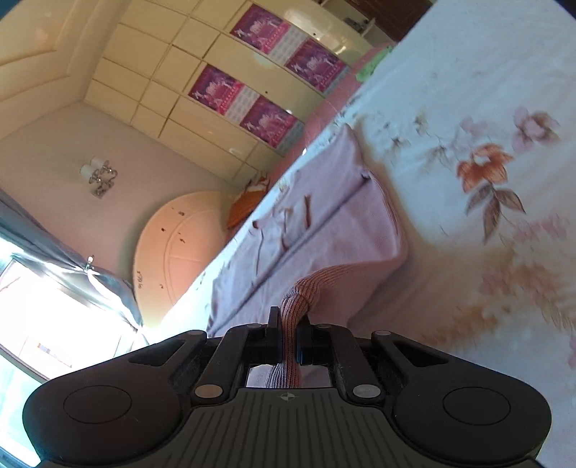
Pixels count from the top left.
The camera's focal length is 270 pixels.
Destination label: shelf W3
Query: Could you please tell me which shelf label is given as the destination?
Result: Shelf W3
Query: Work out how far the sheet @ (486, 108) is from the rounded headboard @ (180, 245). In m, please.
Result: 1.85 m
Query: ok so the sheet @ (486, 108) and the rounded headboard @ (180, 245), which one is further away from the camera in this shot
Result: The rounded headboard
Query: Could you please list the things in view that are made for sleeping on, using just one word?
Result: Bed
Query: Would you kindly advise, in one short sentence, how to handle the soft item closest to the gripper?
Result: Grip a fold of the fabric gently and lift it slowly so the knit does not stretch or snag.
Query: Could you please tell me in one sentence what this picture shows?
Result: A black gripper is over a pinkish knit garment spread out on a bed with a floral cover, with a rounded headboard and floral-panelled cabinets behind it.
Query: How far apart are the spot at pixel (286, 76) and the spot at pixel (502, 328) in real space, point to point, in m?
Result: 2.65 m
